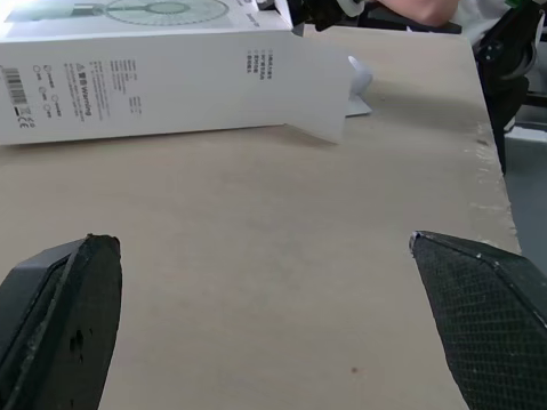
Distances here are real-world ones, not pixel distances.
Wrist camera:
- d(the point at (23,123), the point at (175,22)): 15 cm
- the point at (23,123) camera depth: 35 cm
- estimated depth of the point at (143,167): 34 cm
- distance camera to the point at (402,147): 37 cm
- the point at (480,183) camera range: 34 cm
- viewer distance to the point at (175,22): 36 cm
